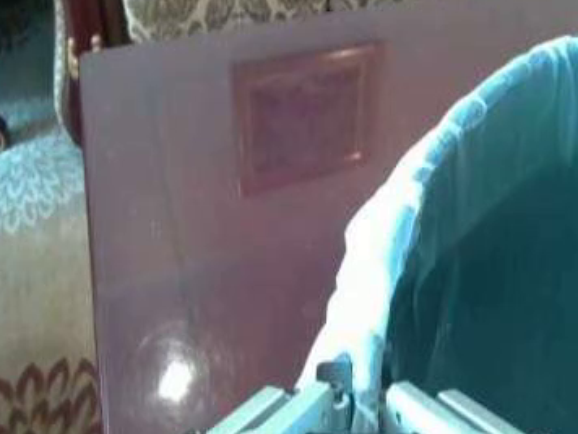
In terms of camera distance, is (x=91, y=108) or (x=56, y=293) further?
(x=56, y=293)

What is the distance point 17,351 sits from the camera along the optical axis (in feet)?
3.876

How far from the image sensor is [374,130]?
81.9 cm

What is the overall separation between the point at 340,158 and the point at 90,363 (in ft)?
2.309

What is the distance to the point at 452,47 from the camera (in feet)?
3.176

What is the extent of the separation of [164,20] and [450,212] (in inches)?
48.22

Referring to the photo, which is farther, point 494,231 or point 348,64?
point 348,64

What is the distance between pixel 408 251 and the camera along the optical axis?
0.168 meters

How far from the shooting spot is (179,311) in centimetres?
62.2

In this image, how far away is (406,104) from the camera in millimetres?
863

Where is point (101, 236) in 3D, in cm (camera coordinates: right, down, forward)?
(-23.7, 1.8, 68.5)

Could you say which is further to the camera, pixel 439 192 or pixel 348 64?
pixel 348 64

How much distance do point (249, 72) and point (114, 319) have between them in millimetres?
420

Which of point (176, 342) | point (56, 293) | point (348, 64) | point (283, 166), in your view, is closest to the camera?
point (176, 342)

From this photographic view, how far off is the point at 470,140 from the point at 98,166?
0.652 meters

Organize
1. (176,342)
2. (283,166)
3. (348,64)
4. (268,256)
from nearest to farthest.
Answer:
(176,342), (268,256), (283,166), (348,64)

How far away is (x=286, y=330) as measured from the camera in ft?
1.987

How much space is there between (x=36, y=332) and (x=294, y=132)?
75.1 centimetres

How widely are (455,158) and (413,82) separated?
0.749m

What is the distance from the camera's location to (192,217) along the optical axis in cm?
70.8

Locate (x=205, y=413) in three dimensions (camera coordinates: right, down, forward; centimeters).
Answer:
(-8.5, 15.0, 55.0)

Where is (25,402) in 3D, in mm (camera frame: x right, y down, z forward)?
(-538, 283, 1119)

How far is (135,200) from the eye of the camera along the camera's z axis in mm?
722
